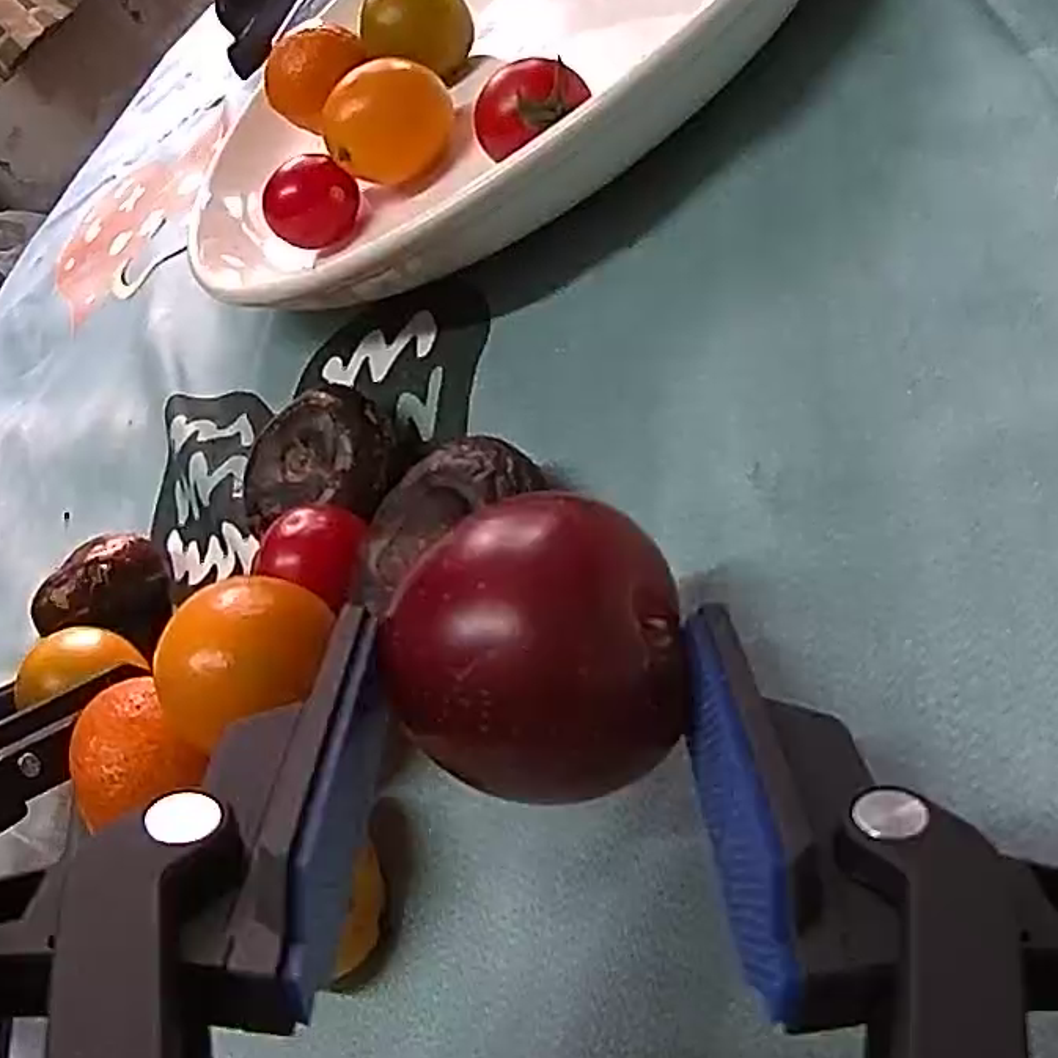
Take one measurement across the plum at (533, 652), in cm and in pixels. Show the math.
Real span: about 4.0 cm
Edges: (505, 497), (561, 803)
Span in the image = sqrt((561 - 505)^2 + (803 - 497)^2) = 311 px
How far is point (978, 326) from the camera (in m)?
0.143
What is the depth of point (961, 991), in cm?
5.5
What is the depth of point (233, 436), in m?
0.284
